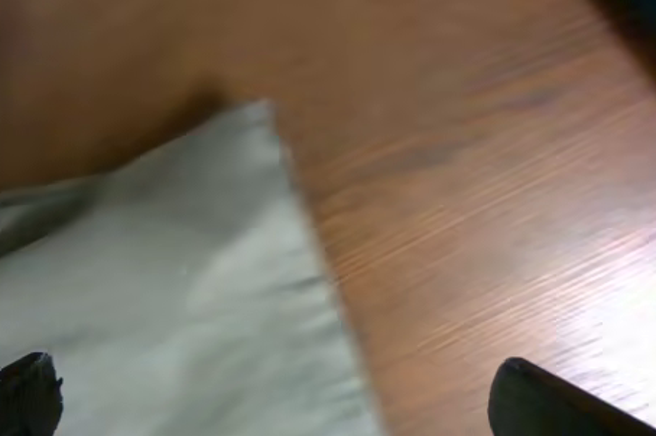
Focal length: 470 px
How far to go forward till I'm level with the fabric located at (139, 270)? around 13.3 centimeters
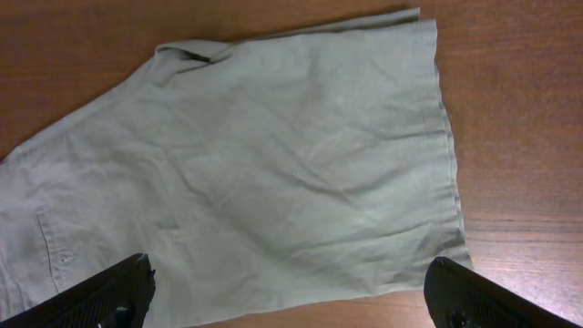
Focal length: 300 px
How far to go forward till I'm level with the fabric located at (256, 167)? around 22.1 centimeters
